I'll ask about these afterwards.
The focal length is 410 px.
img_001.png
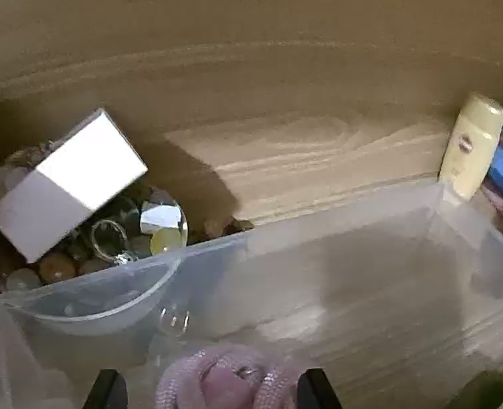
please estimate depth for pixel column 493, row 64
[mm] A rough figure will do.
348
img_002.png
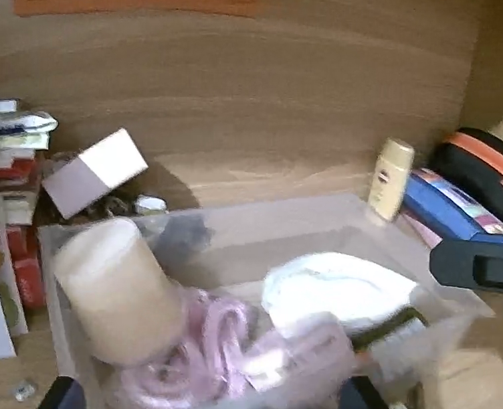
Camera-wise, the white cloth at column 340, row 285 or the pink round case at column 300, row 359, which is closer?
pink round case
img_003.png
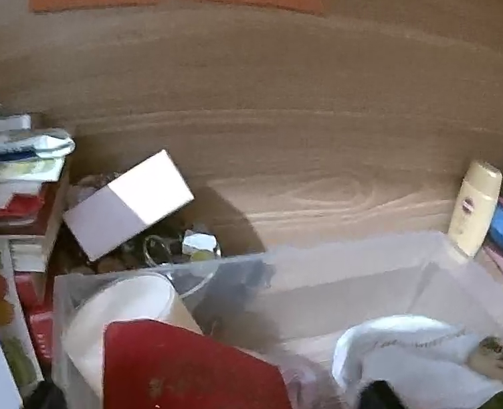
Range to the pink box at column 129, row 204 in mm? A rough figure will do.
227
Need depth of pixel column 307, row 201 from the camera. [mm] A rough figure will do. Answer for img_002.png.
334
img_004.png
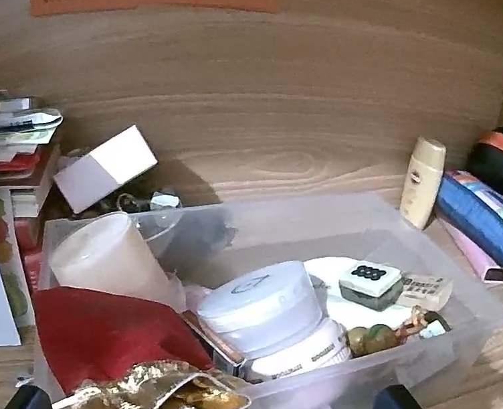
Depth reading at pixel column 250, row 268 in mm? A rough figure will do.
326
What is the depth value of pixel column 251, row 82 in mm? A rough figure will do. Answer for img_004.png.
365
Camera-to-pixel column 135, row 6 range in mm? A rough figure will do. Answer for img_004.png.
303
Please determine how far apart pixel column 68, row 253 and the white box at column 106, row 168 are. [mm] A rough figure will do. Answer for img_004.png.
94
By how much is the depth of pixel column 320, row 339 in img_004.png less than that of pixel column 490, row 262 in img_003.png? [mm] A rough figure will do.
198
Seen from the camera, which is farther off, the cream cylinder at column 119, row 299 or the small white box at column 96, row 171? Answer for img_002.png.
small white box
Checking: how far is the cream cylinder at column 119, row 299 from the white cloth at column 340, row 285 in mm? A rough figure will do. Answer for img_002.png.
139
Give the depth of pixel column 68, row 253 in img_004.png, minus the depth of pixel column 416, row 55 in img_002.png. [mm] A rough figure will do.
-237
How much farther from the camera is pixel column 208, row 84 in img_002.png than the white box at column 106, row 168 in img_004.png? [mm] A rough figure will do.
79
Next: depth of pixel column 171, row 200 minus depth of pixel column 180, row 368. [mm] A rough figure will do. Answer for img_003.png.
111
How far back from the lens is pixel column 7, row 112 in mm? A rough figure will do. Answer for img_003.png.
243
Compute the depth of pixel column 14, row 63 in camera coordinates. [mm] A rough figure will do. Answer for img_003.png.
232
